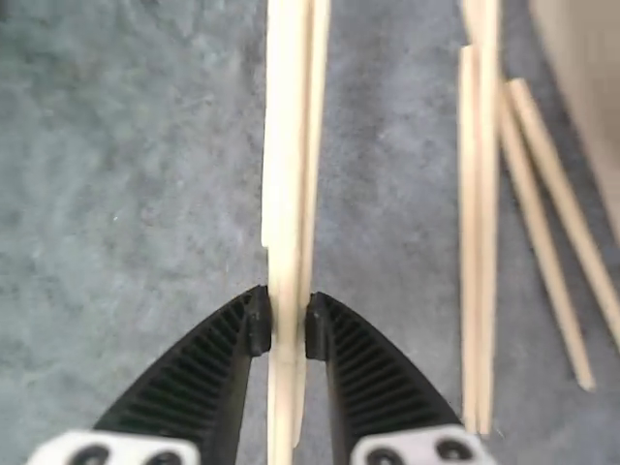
Query: Is the spot at pixel <232, 385> further away from the camera than the spot at pixel <515, 172>?
(A) Yes
(B) No
Result: (B) No
Query: Is the distance from the camera to the spot at pixel <418, 222> greater than the distance to the spot at pixel <238, 348>?
(A) No
(B) Yes
Result: (B) Yes
Query: What depth would a depth sensor at the camera report for the spot at pixel <602, 339>?
(A) 4 inches
(B) 7 inches
(C) 3 inches
(D) 2 inches
Result: (B) 7 inches
Query: What depth does the camera see the spot at pixel <168, 267> at?
(A) 9 inches
(B) 6 inches
Result: (B) 6 inches
Query: distance from camera to the spot at pixel <480, 202>?
(A) 4 inches
(B) 6 inches
(C) 9 inches
(D) 2 inches
Result: (B) 6 inches
Query: how far apart the spot at pixel <418, 222> and the spot at pixel <232, 385>
(A) 3 inches
(B) 1 inch
(C) 2 inches
(D) 6 inches
Result: (A) 3 inches
